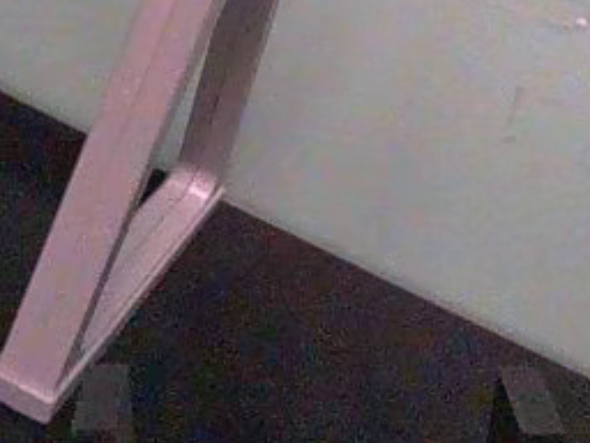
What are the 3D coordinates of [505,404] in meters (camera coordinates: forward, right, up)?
(0.159, 0.036, -0.031)

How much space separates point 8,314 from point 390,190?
0.187m

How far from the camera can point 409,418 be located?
0.376m

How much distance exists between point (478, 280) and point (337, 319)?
0.080 metres

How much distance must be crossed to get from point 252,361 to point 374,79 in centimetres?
13.8

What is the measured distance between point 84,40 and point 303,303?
0.551ft

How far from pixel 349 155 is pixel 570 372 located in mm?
147

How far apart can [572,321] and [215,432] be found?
19.7 centimetres

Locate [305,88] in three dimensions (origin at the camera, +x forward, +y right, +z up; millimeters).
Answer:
(421, 5, 62)

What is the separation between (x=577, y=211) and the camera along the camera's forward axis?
419 millimetres

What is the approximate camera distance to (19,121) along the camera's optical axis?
439mm

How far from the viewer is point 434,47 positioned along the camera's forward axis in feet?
1.307

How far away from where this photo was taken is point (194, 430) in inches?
12.97

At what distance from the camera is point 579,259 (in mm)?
429

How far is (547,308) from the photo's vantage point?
44.4cm

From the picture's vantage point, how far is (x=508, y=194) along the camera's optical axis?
0.423 meters

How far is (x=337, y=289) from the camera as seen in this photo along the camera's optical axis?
425 mm

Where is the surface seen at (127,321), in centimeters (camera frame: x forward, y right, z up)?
(35.7, -6.5, -3.8)
